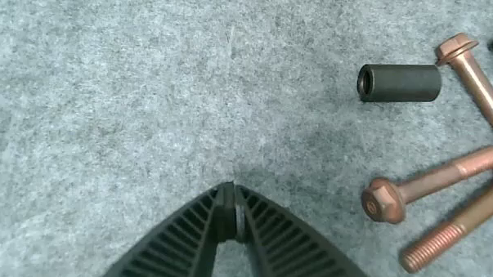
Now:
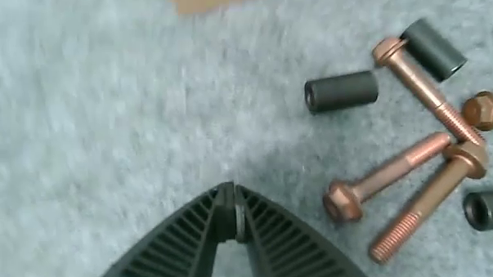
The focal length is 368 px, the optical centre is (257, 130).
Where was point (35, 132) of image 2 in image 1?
[64, 67]
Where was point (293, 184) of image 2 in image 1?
[331, 172]
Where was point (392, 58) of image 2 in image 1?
[458, 57]
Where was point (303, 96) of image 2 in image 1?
[356, 81]
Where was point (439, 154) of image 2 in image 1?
[490, 169]
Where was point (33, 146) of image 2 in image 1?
[60, 81]
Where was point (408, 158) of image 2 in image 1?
[459, 167]
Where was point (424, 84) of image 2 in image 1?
[488, 92]
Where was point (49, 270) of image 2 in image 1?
[59, 216]
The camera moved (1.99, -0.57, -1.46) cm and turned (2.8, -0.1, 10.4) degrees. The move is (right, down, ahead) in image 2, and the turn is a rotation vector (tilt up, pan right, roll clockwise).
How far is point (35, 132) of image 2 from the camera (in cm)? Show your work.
Same point in image 1: (64, 67)
Lens distortion: small
Corrected for the turn = (64, 67) rotated by (-2.8, 0.1, -10.4) degrees = (59, 121)
Disparity in x = 59 - 35 = 24 px
Pixels from centre = 59 - 257 = -198 px
Depth = (focal length * move right - pixels from centre * move ahead) / disparity = (368 * 1.99 - (-198) * (-1.46)) / 24 = (732.32 - 289.08) / 24 = 443.24 / 24 = 18.5 cm
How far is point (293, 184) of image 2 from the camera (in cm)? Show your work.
Same point in image 1: (331, 172)
Lens distortion: small
Corrected for the turn = (331, 172) rotated by (-2.8, 0.1, -10.4) degrees = (340, 176)
Disparity in x = 340 - 293 = 47 px
Pixels from centre = 340 - 257 = 83 px
Depth = (focal length * move right - pixels from centre * move ahead) / disparity = (368 * 1.99 - 83 * (-1.46)) / 47 = (732.32 - (-121.18)) / 47 = 853.5 / 47 = 18.2 cm
